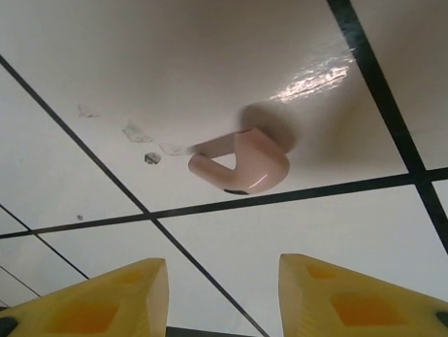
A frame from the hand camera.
Question: If the picture were mirrored horizontally, on which side of the pale cream earbud at <263, 165> would the tile at <376, 233> show up, right or left?
Answer: Left

Question: In a horizontally mirrored copy of this shot, the pale cream earbud at <263, 165> sits on which side of the tile at <376, 233>, left or right?
Answer: Right

